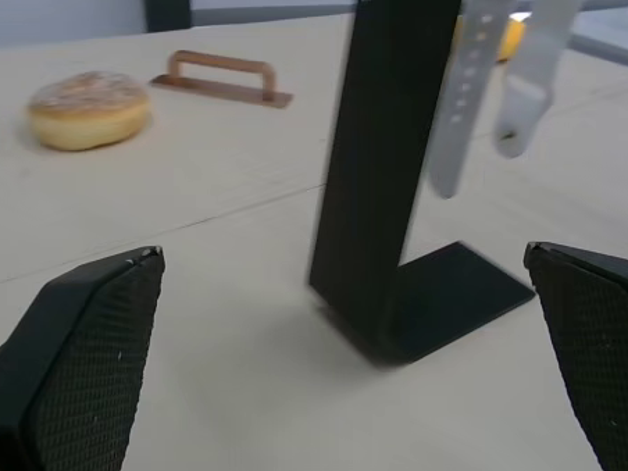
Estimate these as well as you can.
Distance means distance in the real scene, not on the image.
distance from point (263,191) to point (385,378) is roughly 6.6 inches
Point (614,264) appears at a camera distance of 3.2 inches.
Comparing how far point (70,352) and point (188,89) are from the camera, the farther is point (188,89).
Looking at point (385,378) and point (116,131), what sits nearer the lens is point (385,378).
